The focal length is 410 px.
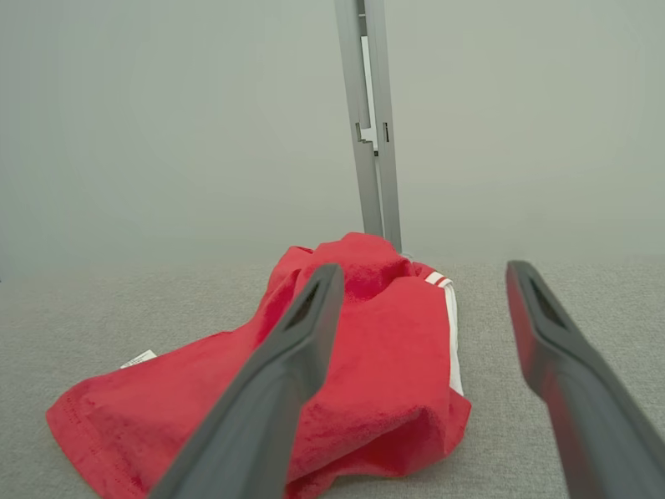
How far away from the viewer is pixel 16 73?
91.4 cm

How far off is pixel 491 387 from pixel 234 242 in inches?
29.03

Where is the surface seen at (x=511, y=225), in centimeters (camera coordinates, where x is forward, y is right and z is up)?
(74.4, 34.1, 4.6)

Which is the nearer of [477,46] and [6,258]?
[477,46]

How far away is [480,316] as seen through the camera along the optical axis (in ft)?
1.184

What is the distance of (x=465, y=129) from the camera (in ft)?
2.296

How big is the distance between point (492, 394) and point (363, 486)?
0.107m

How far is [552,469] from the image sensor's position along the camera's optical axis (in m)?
0.219

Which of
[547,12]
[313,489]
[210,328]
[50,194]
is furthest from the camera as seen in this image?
[50,194]

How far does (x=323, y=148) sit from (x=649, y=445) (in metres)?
0.780

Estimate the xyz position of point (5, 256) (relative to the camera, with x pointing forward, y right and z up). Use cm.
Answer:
(113.0, -78.1, -1.5)

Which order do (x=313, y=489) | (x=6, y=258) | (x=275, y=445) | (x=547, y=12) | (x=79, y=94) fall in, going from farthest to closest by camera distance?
(x=6, y=258) > (x=79, y=94) > (x=547, y=12) > (x=313, y=489) > (x=275, y=445)

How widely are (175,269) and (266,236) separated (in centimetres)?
33.7

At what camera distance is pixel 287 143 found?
814mm

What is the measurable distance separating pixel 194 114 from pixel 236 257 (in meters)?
0.300

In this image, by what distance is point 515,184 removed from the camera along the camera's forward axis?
0.713 m

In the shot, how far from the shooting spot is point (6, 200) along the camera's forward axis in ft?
3.461

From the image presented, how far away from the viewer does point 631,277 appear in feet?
1.270

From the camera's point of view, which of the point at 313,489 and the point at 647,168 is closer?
the point at 313,489

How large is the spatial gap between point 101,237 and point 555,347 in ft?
3.616

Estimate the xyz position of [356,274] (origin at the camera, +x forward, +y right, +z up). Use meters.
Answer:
(0.296, 0.018, -0.018)

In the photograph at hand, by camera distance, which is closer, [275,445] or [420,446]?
[275,445]

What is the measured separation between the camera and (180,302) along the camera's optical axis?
1.577 ft
